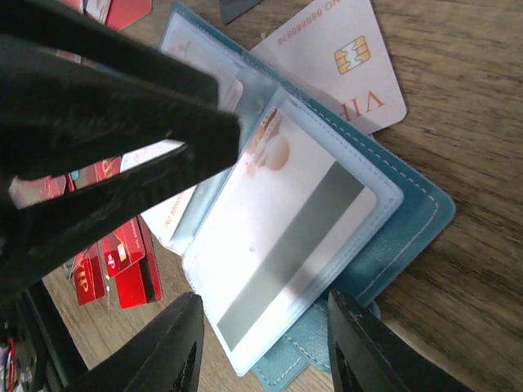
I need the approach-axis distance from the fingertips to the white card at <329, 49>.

Depth-wise, along the approach, the white card at <329, 49> lies in front of the fingers by 5.2 cm.

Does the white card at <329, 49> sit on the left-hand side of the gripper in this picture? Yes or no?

No

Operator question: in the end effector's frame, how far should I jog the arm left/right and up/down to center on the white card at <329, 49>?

The alignment correction needed for the white card at <329, 49> in gripper coordinates is 2.2 cm right and 7.1 cm up.

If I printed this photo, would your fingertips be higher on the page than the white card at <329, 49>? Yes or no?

No.

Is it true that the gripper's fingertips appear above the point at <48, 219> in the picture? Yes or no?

No.

